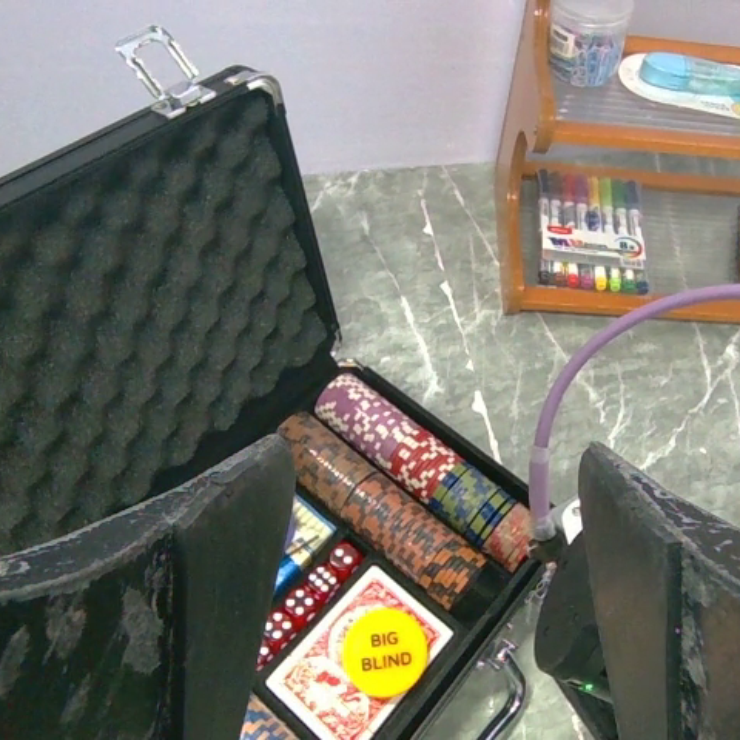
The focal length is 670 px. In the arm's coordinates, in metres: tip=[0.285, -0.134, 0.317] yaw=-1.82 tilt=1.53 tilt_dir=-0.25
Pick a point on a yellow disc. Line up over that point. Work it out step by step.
Yellow disc: at (386, 651)
Where the gripper would land: (388, 699)
Offset right in the image ≈ -0.003 m
Offset up in the image ≈ 0.025 m
Image right, in the arm's axes = (cos(yaw), sin(yaw)) = (cos(-1.82), sin(-1.82)) = (-0.247, -0.969)
Image up, in the arm's axes = (-sin(yaw), cos(yaw)) = (0.969, -0.247)
Move = offset right × image right + offset up × image up = -0.003 × (-0.247, -0.969) + 0.025 × (0.969, -0.247) = (0.025, -0.003) m
Goal = tip + move = (0.285, -0.134) + (0.025, -0.003) = (0.310, -0.137) m
Distance to move = √(0.025² + (-0.003)²) = 0.025 m
Lined up to begin with (within 0.02 m)? 0.025 ≥ 0.02, so no
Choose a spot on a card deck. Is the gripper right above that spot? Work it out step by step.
Card deck: at (329, 679)
Where the gripper would land: (388, 699)
Offset right in the image ≈ -0.034 m
Offset up in the image ≈ 0.010 m
Image right, in the arm's axes = (cos(yaw), sin(yaw)) = (cos(-1.82), sin(-1.82)) = (-0.247, -0.969)
Image up, in the arm's axes = (-sin(yaw), cos(yaw)) = (0.969, -0.247)
Move = offset right × image right + offset up × image up = -0.034 × (-0.247, -0.969) + 0.010 × (0.969, -0.247) = (0.018, 0.030) m
Goal = tip + move = (0.285, -0.134) + (0.018, 0.030) = (0.303, -0.104) m
Distance to move = √(0.018² + 0.030²) = 0.035 m
Lined up (within 0.02 m)? 0.035 ≥ 0.02, so no
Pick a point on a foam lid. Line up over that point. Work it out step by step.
Foam lid: at (42, 355)
Where the gripper would land: (388, 699)
Offset right in the image ≈ -0.183 m
Offset up in the image ≈ 0.122 m
Image right, in the arm's axes = (cos(yaw), sin(yaw)) = (cos(-1.82), sin(-1.82)) = (-0.247, -0.969)
Image up, in the arm's axes = (-sin(yaw), cos(yaw)) = (0.969, -0.247)
Move = offset right × image right + offset up × image up = -0.183 × (-0.247, -0.969) + 0.122 × (0.969, -0.247) = (0.163, 0.147) m
Goal = tip + move = (0.285, -0.134) + (0.163, 0.147) = (0.448, 0.013) m
Distance to move = √(0.163² + 0.147²) = 0.219 m
Lined up to begin with (within 0.02 m)? 0.219 ≥ 0.02, so no
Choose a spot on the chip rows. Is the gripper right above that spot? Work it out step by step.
Chip rows: at (406, 478)
Where the gripper would land: (388, 699)
Offset right in the image ≈ 0.001 m
Offset up in the image ≈ 0.132 m
Image right, in the arm's axes = (cos(yaw), sin(yaw)) = (cos(-1.82), sin(-1.82)) = (-0.247, -0.969)
Image up, in the arm's axes = (-sin(yaw), cos(yaw)) = (0.969, -0.247)
Move = offset right × image right + offset up × image up = 0.001 × (-0.247, -0.969) + 0.132 × (0.969, -0.247) = (0.128, -0.034) m
Goal = tip + move = (0.285, -0.134) + (0.128, -0.034) = (0.413, -0.168) m
Distance to move = √(0.128² + (-0.034)²) = 0.132 m
Lined up (within 0.02 m)? 0.132 ≥ 0.02, so no
